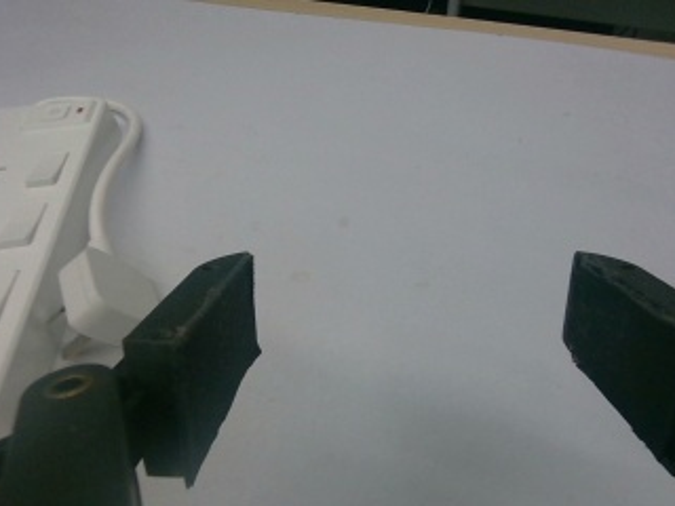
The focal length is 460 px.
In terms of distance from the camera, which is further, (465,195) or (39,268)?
(465,195)

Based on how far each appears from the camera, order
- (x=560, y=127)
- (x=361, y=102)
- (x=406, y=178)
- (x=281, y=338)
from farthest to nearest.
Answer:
1. (x=361, y=102)
2. (x=560, y=127)
3. (x=406, y=178)
4. (x=281, y=338)

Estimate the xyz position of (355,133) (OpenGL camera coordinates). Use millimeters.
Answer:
(13, 81, -310)

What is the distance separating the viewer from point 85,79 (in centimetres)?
38.0

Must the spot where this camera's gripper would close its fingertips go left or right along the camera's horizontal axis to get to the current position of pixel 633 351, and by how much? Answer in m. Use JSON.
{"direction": "right", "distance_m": 0.034}

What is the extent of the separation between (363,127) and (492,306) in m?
0.16

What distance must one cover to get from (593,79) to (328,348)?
1.048ft

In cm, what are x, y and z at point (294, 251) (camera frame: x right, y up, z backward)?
(-2.1, 0.1, -23.7)

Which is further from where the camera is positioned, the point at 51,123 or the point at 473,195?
the point at 51,123

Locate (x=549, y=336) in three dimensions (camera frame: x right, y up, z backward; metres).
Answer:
(0.093, -0.036, -0.195)

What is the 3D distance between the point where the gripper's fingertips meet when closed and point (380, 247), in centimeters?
12.5

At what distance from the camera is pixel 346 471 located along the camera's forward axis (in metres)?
0.16

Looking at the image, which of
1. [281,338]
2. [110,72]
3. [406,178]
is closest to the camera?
[281,338]

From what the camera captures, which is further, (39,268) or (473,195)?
(473,195)

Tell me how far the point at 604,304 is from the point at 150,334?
7.8 centimetres

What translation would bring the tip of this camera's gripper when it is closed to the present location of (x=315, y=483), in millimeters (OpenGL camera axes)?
(-24, -74, -48)

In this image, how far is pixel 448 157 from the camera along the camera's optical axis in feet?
0.95

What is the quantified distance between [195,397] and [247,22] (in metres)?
0.46

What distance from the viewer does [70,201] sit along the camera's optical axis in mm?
237

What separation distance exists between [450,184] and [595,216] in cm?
8.3

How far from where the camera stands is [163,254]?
23.9 centimetres

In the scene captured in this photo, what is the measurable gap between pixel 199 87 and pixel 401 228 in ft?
0.72

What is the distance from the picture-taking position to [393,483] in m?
0.16

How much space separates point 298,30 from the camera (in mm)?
436

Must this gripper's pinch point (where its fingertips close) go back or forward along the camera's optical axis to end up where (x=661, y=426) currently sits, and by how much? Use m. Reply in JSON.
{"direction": "back", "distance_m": 0.043}

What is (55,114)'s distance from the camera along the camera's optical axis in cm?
28.9

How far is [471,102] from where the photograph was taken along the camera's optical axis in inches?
13.14
